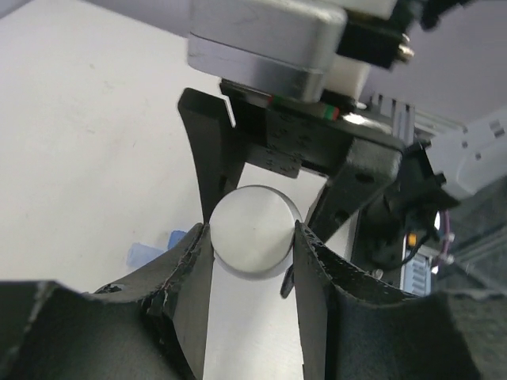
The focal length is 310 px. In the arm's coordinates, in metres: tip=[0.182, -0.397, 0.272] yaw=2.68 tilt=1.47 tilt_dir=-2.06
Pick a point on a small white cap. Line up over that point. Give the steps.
Small white cap: at (252, 221)
Where the gripper would land: (254, 230)
Error right in the picture ≈ -0.003 m
Error up in the picture ≈ 0.001 m
Picture right, in the arm's axes = (cos(yaw), sin(yaw)) = (cos(2.68), sin(2.68)) = (-0.895, 0.445)
Picture up, in the arm's axes = (-sin(yaw), cos(yaw)) = (-0.445, -0.895)
Move = error right × picture right + error up × picture up = -0.003 × (-0.895, 0.445) + 0.001 × (-0.445, -0.895) = (0.002, -0.002) m
Target = tip + move = (0.182, -0.397) + (0.002, -0.002) = (0.184, -0.399) m
Length of the move = √(0.002² + (-0.002)²) = 0.003 m
Lined up already (within 0.02 m)? 0.003 < 0.02, so yes
